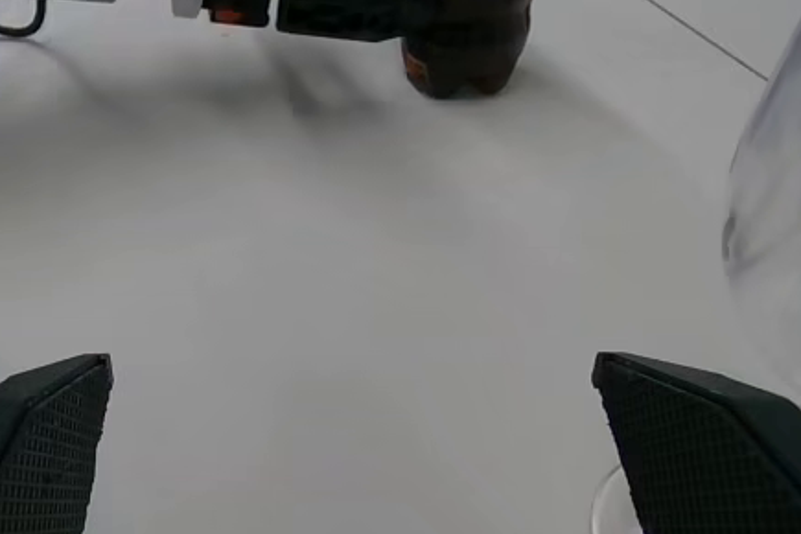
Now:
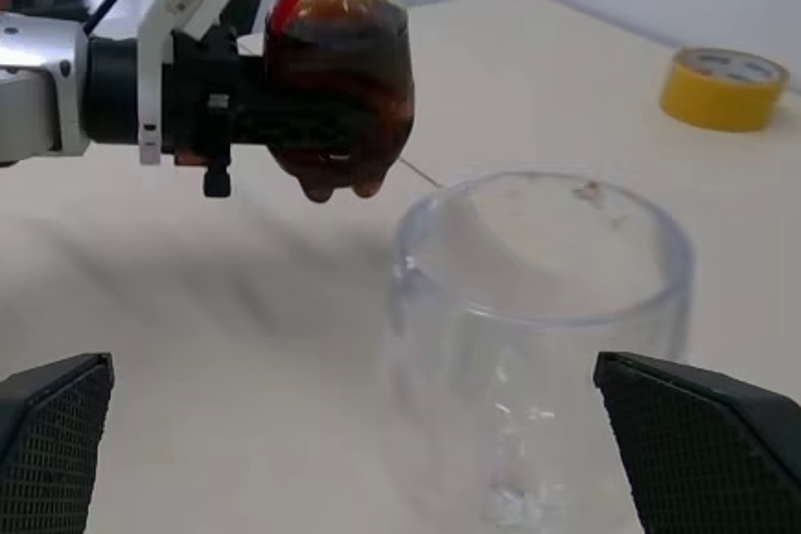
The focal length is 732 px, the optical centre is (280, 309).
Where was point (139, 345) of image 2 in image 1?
[218, 201]
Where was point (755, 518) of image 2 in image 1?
on the gripper
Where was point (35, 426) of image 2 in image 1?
on the gripper
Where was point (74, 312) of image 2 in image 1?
[157, 158]
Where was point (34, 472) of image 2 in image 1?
on the gripper
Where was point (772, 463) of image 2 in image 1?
on the gripper
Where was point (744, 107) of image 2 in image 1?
out of view
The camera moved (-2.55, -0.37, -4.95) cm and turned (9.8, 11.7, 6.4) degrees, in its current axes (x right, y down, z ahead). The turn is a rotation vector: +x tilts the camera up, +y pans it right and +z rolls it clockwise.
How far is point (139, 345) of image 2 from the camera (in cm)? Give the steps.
In image 1: (218, 201)
Lens distortion: small
Without the rotation = (218, 201) rotated by (-9.8, -11.7, -6.4) degrees = (59, 342)
Parallax in x = 59 - 139 = -80 px
Pixels from centre = 59 - 280 = -221 px
Depth = (focal length * move right - pixels from centre * move ahead) / parallax = (732 * (-2.55) - (-221) * (-4.95)) / (-80) = (-1866.6 - 1093.95) / (-80) = -2960.55 / (-80) = 37.0 cm
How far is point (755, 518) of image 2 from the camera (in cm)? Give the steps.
In image 1: it moves with the camera, so can't triangulate
Estimated depth ≈ 7.0 cm
